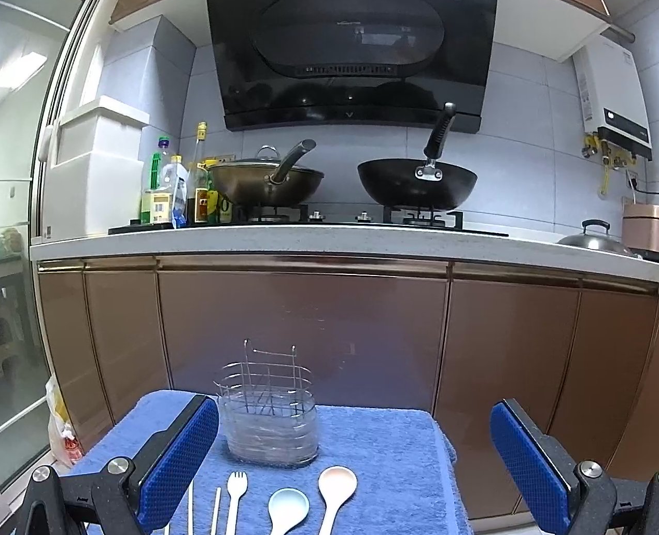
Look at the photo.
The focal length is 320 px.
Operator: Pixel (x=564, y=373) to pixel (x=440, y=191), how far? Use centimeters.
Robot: It comes to 48.8 centimeters.
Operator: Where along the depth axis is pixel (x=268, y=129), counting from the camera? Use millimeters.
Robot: Its depth is about 1077 millimeters.
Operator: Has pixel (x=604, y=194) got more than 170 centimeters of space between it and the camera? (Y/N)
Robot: N
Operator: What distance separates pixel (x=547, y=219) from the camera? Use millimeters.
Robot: It's 979 millimeters away.
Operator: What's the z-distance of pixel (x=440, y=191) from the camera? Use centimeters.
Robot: I'd estimate 68.7 centimeters.
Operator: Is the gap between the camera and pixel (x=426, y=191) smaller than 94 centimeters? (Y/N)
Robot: Y
